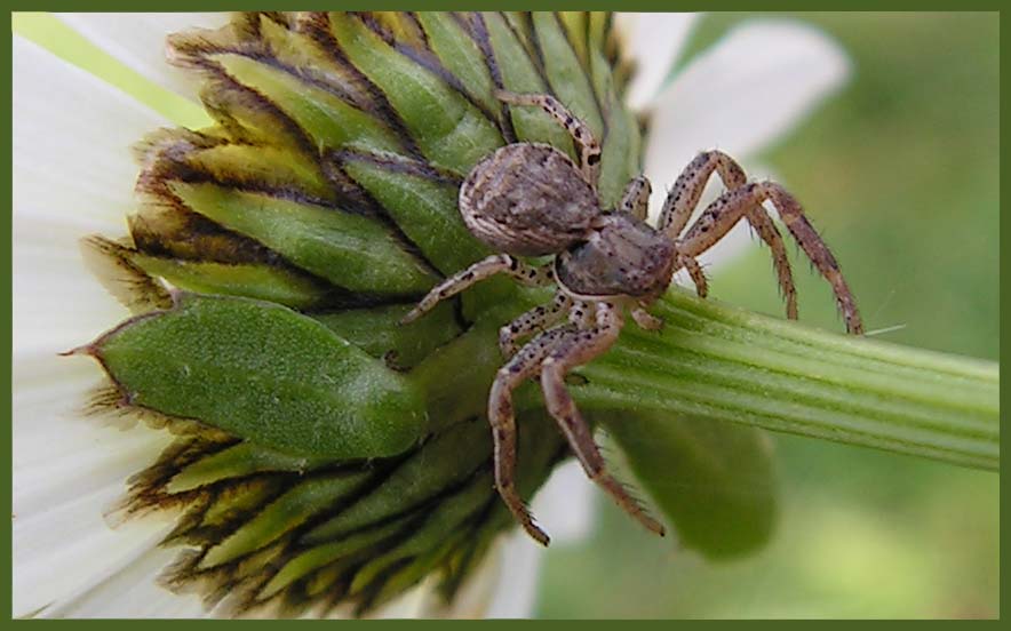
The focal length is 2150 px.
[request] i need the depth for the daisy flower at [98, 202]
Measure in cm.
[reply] Roughly 5.6 centimeters from the viewpoint.
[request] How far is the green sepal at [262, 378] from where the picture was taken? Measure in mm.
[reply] 52 millimeters.
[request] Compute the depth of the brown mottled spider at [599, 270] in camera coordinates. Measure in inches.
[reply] The depth is 2.4 inches.
